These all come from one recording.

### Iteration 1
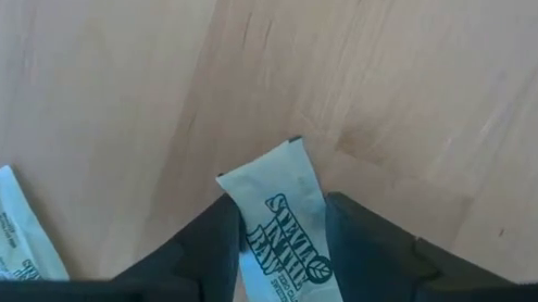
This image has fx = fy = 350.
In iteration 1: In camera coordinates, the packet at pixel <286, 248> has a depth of 105 mm.
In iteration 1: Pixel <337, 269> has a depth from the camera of 94 mm.

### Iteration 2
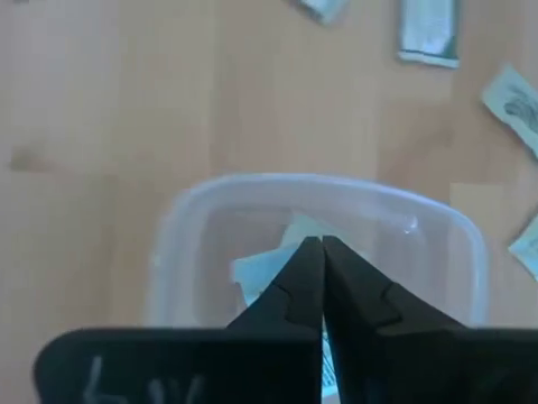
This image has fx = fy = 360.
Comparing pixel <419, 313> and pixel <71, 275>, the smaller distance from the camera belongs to pixel <419, 313>.
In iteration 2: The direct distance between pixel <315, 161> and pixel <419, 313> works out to 145 mm.
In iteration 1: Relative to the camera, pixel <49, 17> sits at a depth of 91 mm.
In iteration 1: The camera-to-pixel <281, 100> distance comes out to 102 mm.
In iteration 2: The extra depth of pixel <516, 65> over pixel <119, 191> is 39 mm.
